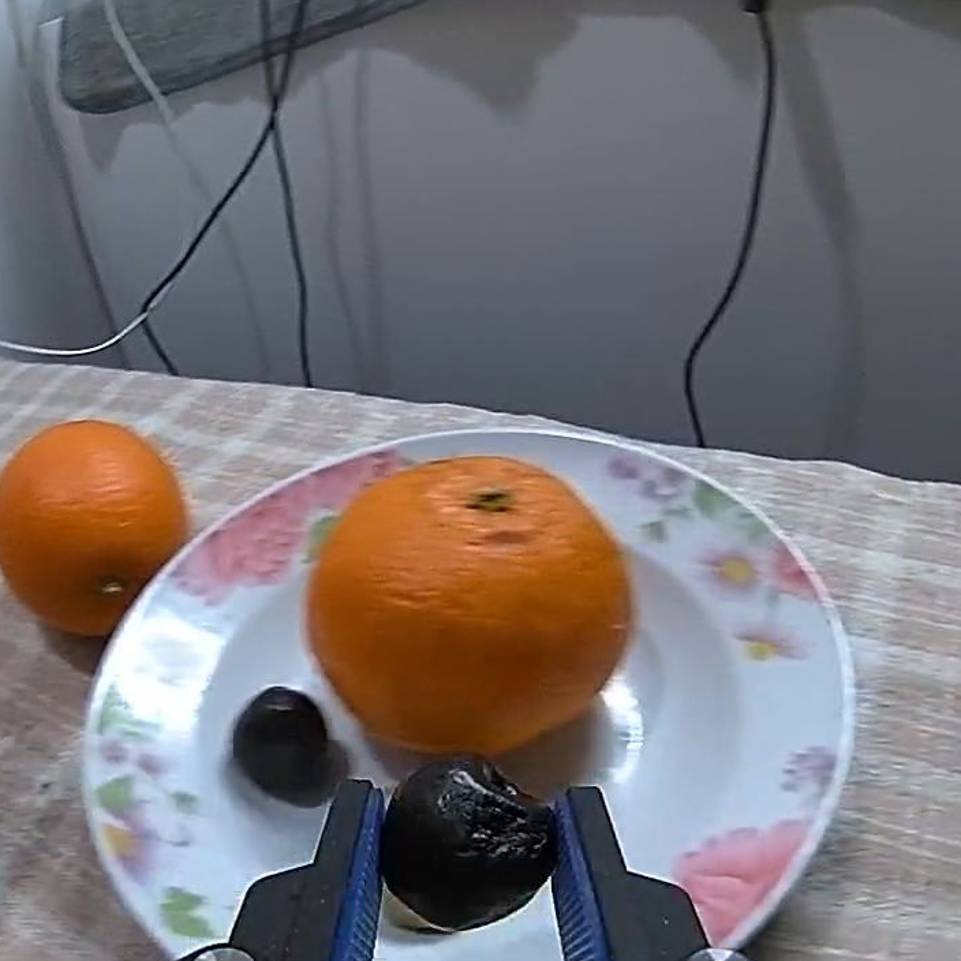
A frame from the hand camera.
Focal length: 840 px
<question>Would the big orange near (470, 601) go between two walls 6 inches apart?</question>
<answer>yes</answer>
<question>Quick check: the dark wrinkled fruit near (470, 847) wider than 1.9 inches?</question>
<answer>no</answer>
<question>what depth is the dark wrinkled fruit near (470, 847) at
(Unit: inches)</question>
<answer>around 4.5 inches</answer>
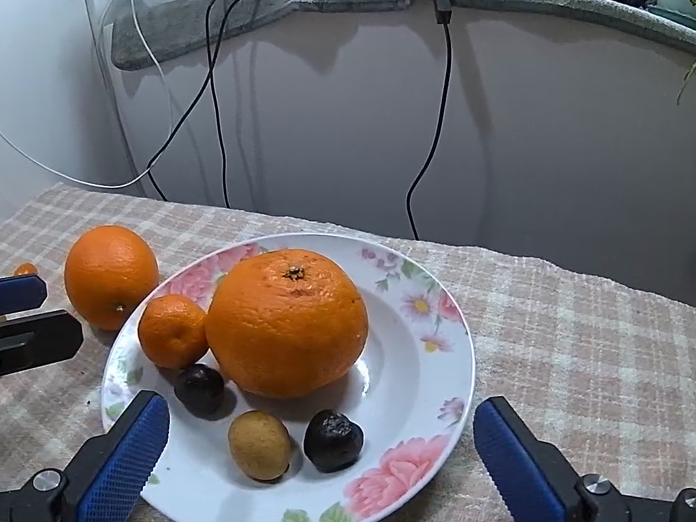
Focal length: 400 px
<question>what depth is the floral plate at
(Unit: inches)</question>
<answer>around 7.0 inches</answer>
